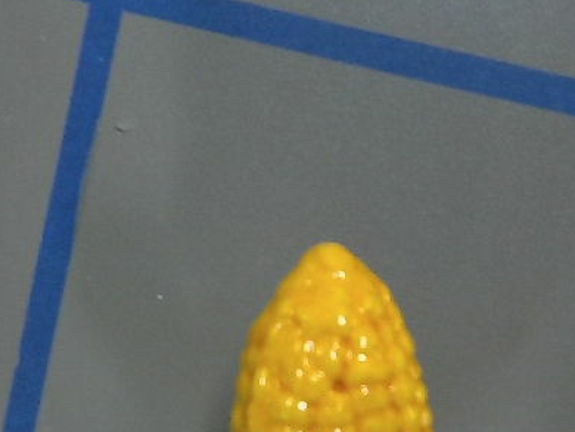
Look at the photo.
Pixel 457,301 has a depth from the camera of 0.201 meters.
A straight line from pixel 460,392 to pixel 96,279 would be 0.115 meters long.
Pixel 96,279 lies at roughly 0.205 meters from the camera.
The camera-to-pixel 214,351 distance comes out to 0.204 meters.
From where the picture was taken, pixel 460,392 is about 0.202 meters away.
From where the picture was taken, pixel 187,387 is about 0.205 meters away.
